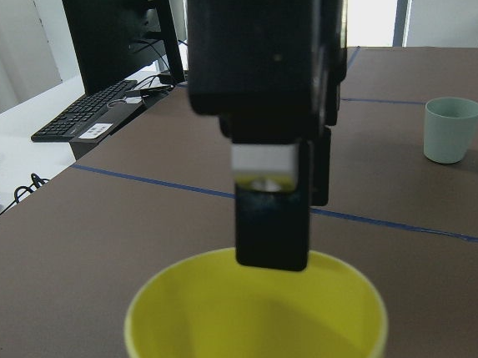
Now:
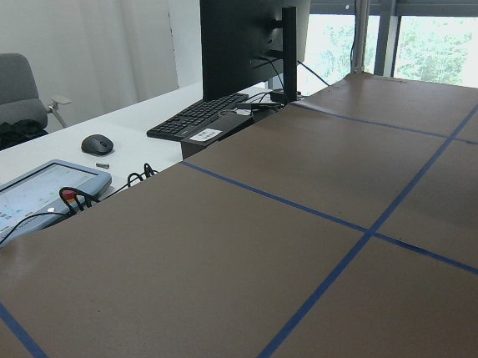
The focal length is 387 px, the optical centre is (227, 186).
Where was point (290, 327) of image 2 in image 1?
hidden
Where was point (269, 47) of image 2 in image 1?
[146, 30]
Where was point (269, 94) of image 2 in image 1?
[157, 77]
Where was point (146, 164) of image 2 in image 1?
[33, 175]
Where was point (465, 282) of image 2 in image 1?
[354, 232]
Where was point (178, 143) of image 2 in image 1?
[68, 144]
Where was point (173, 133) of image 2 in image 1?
[61, 133]
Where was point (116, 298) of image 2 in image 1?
[19, 329]
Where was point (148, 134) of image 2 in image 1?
[34, 139]
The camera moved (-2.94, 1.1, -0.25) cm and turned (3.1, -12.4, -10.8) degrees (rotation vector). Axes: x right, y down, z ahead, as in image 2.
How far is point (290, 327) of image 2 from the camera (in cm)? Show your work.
In image 1: hidden, so can't triangulate
Estimated depth ≈ 41.5 cm
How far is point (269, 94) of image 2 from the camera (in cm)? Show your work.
In image 1: (157, 77)
Lens distortion: small
Without the rotation = (157, 77) rotated by (-3.1, 12.4, 10.8) degrees = (261, 97)
Shift in x = 261 − 269 = -8 px, too small to triangulate
Estimated depth ≈ 136.8 cm
